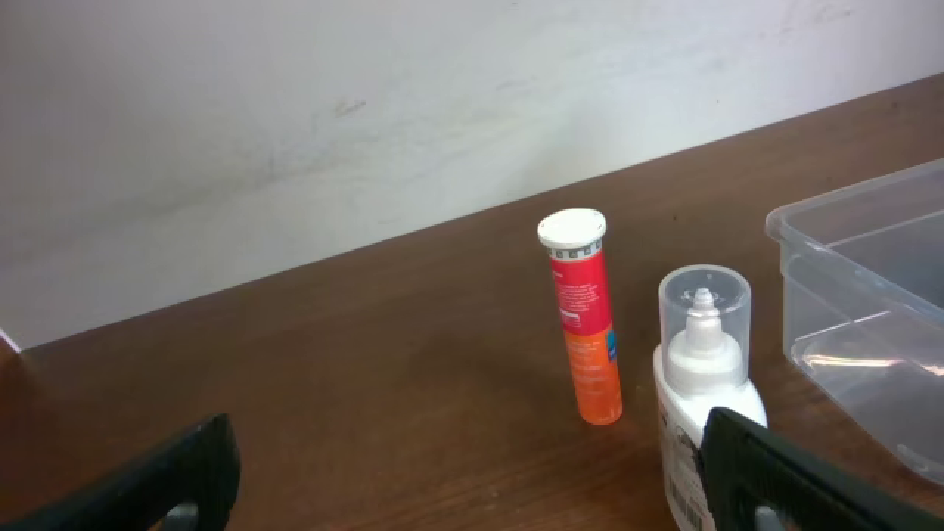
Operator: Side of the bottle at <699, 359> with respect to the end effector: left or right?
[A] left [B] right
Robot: B
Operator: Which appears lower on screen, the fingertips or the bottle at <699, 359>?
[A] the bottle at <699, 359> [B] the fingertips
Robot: B
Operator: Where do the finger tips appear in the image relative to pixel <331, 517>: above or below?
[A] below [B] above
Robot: B
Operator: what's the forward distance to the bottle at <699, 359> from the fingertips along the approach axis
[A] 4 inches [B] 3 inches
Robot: B
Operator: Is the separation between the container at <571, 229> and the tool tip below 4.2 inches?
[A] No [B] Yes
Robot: A
